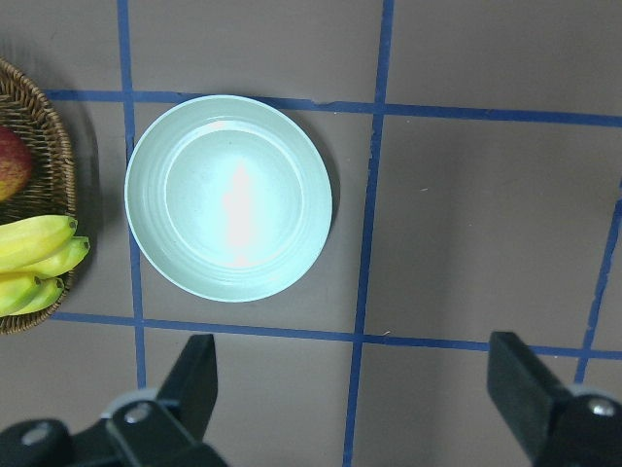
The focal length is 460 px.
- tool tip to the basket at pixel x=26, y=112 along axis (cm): 29.0
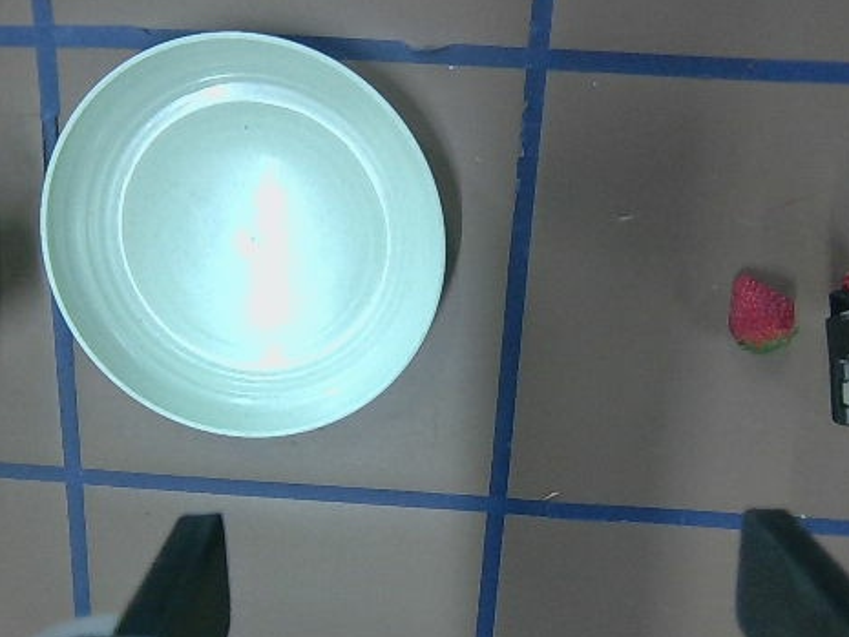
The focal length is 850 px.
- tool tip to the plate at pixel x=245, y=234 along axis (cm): 27.8
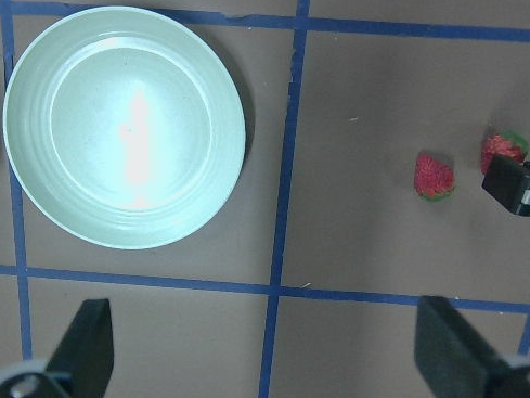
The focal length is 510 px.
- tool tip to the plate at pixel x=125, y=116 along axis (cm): 27.5
